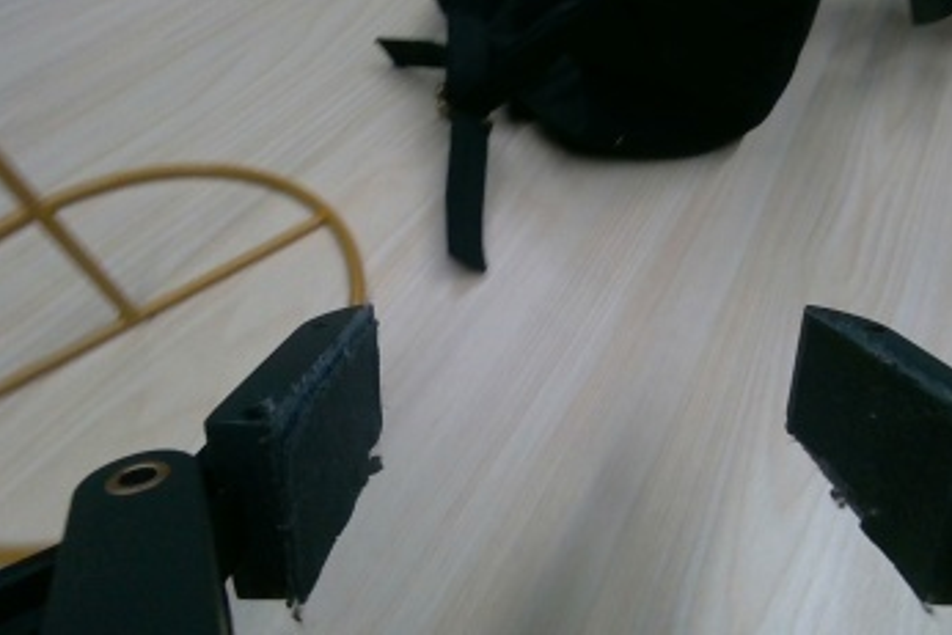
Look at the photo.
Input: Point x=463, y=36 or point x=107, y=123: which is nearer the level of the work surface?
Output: point x=107, y=123
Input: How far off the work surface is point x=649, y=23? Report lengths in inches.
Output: about 2.7 inches
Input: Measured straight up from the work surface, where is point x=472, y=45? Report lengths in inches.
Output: about 1.6 inches
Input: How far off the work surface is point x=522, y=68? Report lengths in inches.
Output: about 1.7 inches
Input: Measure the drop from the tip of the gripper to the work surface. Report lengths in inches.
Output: about 3.1 inches
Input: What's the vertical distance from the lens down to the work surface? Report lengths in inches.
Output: about 6.8 inches
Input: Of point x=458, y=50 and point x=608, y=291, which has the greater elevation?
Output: point x=458, y=50
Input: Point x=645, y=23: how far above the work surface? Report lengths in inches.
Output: about 2.7 inches
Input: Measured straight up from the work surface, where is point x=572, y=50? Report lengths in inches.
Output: about 2.1 inches
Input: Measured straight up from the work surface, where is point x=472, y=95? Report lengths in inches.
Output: about 1.1 inches
